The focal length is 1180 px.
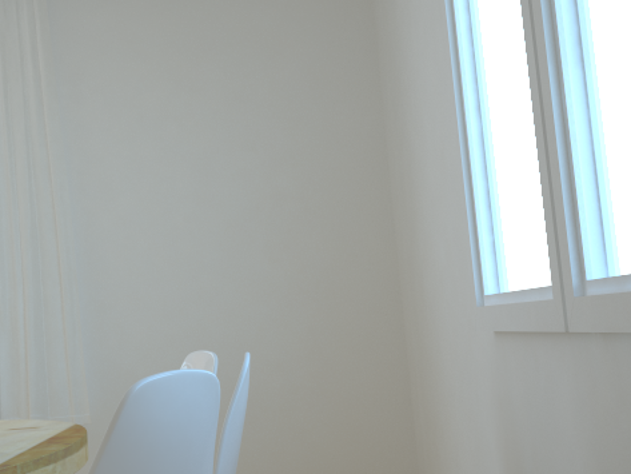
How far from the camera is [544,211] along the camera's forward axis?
7.81 ft

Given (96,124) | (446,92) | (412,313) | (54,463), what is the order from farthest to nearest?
(96,124)
(412,313)
(446,92)
(54,463)

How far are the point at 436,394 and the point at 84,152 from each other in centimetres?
187

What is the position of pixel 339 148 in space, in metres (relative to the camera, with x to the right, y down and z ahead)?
(0.10, -0.38, 5.16)

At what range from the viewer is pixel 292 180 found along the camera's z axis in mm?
5134

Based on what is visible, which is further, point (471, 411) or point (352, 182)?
point (352, 182)

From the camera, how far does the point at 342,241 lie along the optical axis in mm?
5124

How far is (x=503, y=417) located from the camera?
3.20 metres

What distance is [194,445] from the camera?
183 cm

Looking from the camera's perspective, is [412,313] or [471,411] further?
[412,313]

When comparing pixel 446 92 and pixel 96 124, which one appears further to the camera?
pixel 96 124

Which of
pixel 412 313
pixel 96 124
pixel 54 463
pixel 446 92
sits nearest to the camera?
pixel 54 463

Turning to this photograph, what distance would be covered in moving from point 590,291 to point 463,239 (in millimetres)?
1368

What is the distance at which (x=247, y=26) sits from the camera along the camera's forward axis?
5179 mm

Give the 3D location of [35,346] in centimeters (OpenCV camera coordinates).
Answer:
(-118, 46, 492)

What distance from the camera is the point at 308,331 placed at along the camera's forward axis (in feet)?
16.7

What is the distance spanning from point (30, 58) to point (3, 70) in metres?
0.13

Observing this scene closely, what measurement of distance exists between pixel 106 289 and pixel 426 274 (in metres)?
1.49

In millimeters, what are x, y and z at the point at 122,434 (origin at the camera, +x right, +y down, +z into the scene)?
(-276, 283, 1676)

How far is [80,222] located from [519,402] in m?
2.62

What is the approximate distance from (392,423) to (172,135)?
1.55 meters

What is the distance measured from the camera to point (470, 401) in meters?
3.68

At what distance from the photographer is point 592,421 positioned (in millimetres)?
2358
